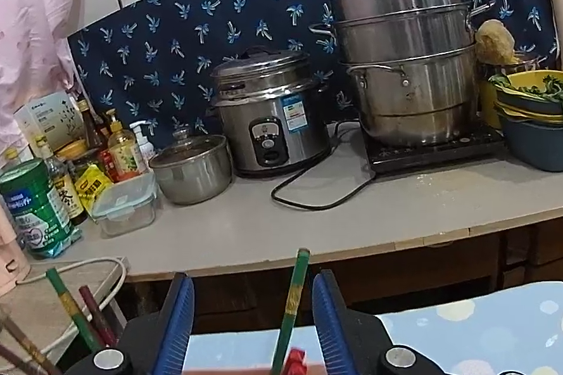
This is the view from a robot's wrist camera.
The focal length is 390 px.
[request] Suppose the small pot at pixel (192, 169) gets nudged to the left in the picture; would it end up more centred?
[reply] No.
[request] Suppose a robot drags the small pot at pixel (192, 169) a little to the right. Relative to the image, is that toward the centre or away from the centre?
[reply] Toward the centre.
